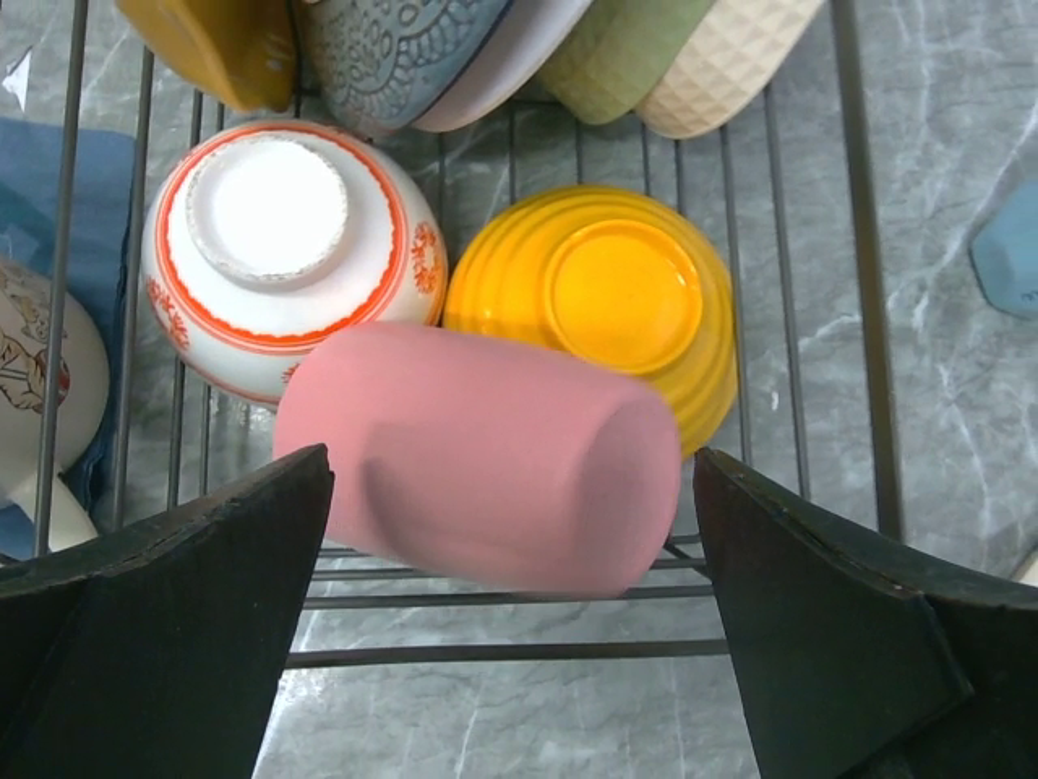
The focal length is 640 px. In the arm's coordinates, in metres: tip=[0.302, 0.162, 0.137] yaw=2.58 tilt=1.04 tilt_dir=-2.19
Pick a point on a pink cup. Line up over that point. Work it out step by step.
Pink cup: at (498, 463)
Where the gripper would land: (508, 465)
Error right in the image ≈ -0.003 m
Error up in the image ≈ 0.001 m
Image right, in the arm's axes = (cos(yaw), sin(yaw)) = (cos(2.58), sin(2.58)) = (-0.846, 0.533)
Image up, in the arm's axes = (-sin(yaw), cos(yaw)) = (-0.533, -0.846)
Move = error right · image right + error up · image up = -0.003 · (-0.846, 0.533) + 0.001 · (-0.533, -0.846) = (0.002, -0.002) m
New position = tip + move = (0.302, 0.162) + (0.002, -0.002) = (0.304, 0.160) m
Length of the move = √(0.002² + (-0.002)²) = 0.003 m
Lined up before the move (within 0.02 m)? 0.003 < 0.02, so yes
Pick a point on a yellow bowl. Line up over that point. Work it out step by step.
Yellow bowl: at (596, 275)
Where the gripper would land: (508, 465)
Error right in the image ≈ 0.033 m
Error up in the image ≈ 0.068 m
Image right, in the arm's axes = (cos(yaw), sin(yaw)) = (cos(2.58), sin(2.58)) = (-0.846, 0.533)
Image up, in the arm's axes = (-sin(yaw), cos(yaw)) = (-0.533, -0.846)
Move = error right · image right + error up · image up = 0.033 · (-0.846, 0.533) + 0.068 · (-0.533, -0.846) = (-0.064, -0.040) m
New position = tip + move = (0.302, 0.162) + (-0.064, -0.040) = (0.238, 0.122) m
Length of the move = √((-0.064)² + (-0.040)²) = 0.075 m
Lined up before the move (within 0.02 m)? 0.075 ≥ 0.02, so no
